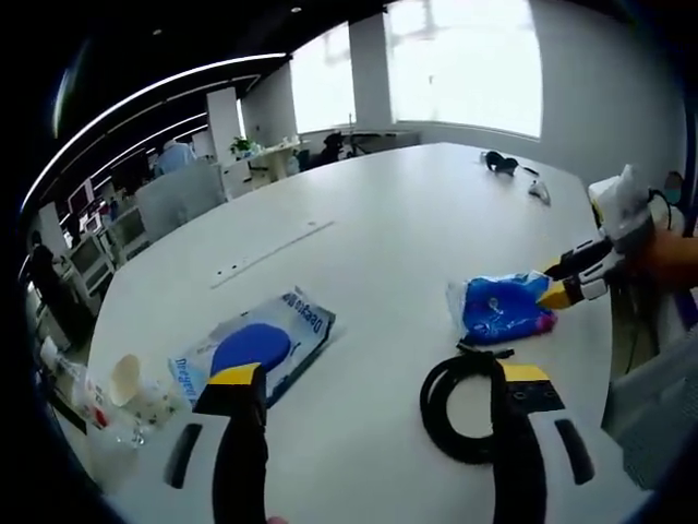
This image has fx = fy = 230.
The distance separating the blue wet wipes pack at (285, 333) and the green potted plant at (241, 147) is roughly 3.477 m.
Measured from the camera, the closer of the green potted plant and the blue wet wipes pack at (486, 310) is the blue wet wipes pack.
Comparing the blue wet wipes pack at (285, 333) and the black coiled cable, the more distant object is the blue wet wipes pack.
